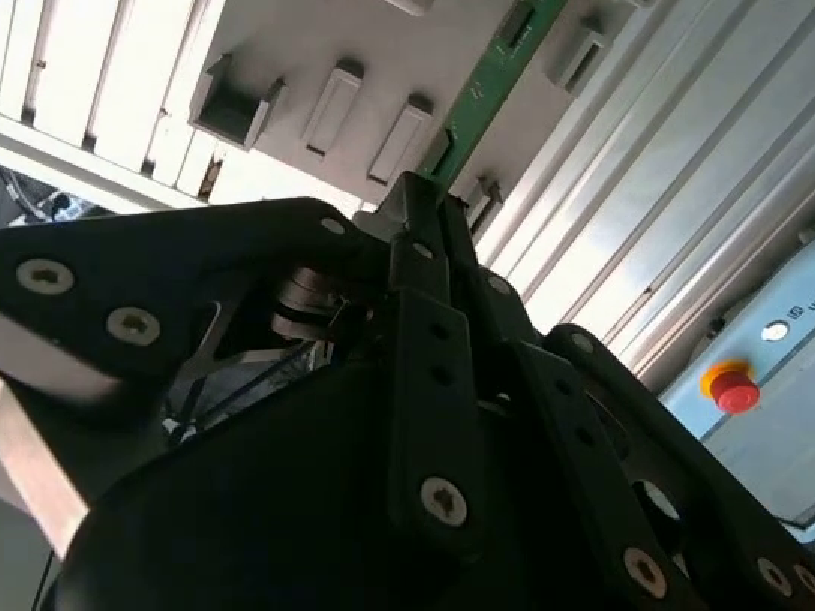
In reality, the red button is 28 mm wide.
The camera sees the red button at a depth of 403 mm.
